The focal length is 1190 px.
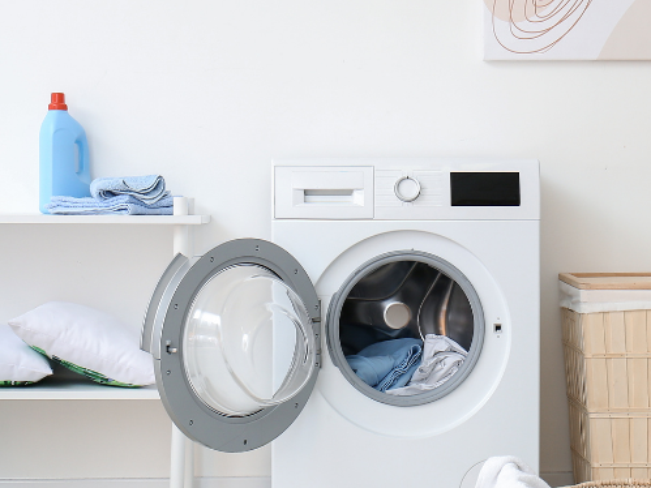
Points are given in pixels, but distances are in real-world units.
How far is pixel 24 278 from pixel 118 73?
549mm

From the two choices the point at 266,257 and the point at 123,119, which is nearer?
the point at 266,257

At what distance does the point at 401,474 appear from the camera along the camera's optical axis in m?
2.56

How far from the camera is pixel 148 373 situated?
2.74m

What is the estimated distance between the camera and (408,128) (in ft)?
9.78

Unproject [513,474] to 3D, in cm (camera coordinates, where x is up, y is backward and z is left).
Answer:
(-36, -183, -29)

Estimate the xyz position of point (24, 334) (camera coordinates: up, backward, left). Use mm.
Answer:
(-205, -2768, 668)

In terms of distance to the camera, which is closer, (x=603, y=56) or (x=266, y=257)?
(x=266, y=257)

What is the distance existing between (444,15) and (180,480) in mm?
1294

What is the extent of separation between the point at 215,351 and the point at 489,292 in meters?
0.60

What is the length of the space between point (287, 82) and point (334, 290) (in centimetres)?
66

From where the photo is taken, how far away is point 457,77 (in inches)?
117

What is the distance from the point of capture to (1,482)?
9.90 feet

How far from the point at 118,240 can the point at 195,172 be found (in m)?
0.25

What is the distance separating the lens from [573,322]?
2.70 m

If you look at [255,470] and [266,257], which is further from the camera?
[255,470]

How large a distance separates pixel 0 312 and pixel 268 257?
0.89m

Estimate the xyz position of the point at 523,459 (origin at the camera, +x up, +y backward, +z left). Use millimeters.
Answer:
(-468, -2534, -428)

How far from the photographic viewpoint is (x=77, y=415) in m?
3.03

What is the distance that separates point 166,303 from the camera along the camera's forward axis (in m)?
2.30

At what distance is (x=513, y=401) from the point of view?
2.56 m
